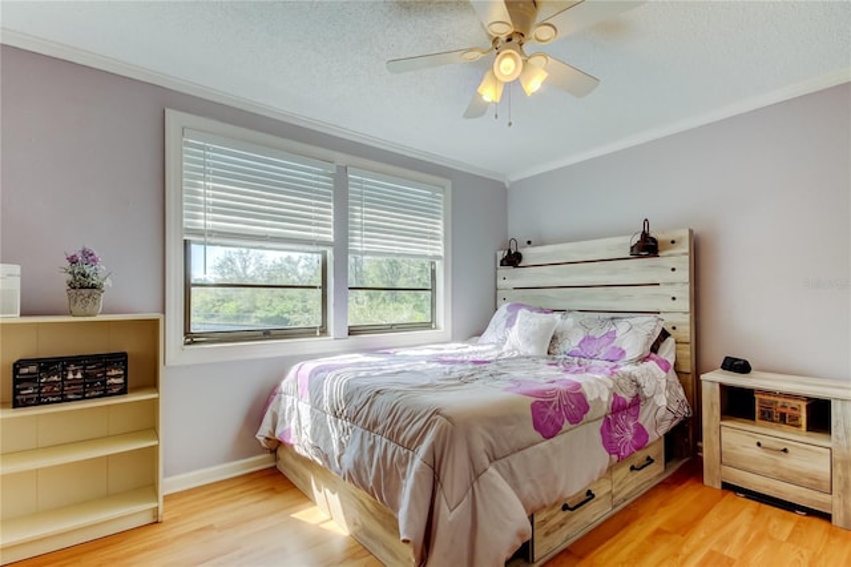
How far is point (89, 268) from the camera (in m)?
1.93
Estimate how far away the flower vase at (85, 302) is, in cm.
189.4
